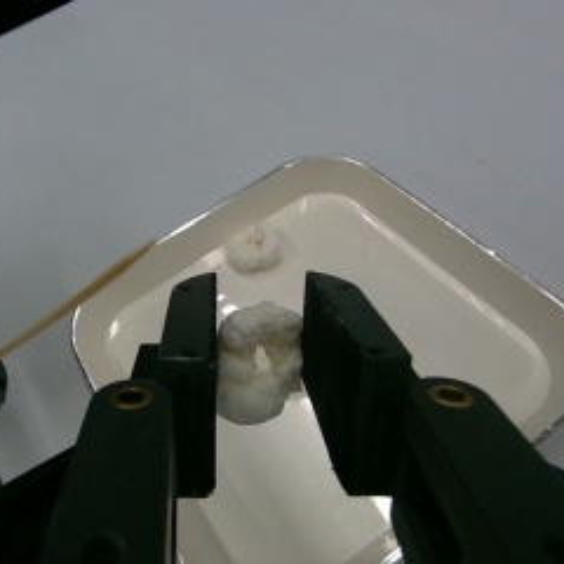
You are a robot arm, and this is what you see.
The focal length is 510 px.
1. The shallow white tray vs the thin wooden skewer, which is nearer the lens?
The shallow white tray.
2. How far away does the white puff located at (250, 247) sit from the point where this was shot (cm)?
~22.4 cm.
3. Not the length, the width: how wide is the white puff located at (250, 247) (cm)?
~2.3 cm.
